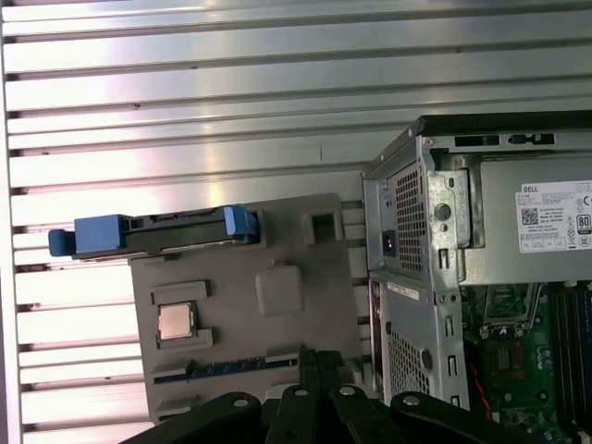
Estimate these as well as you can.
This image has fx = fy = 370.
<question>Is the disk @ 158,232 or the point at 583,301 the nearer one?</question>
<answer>Pretty sure it's the disk @ 158,232.</answer>
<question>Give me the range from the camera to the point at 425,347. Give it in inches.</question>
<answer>About 8.8 inches from the camera.</answer>
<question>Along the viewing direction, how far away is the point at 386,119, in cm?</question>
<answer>Estimated at 38.6 centimetres.</answer>
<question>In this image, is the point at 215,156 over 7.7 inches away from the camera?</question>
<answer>Yes.</answer>
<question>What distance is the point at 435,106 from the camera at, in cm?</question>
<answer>Roughly 38.9 centimetres from the viewpoint.</answer>
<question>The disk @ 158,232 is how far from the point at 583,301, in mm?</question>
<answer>My estimate is 395 millimetres.</answer>
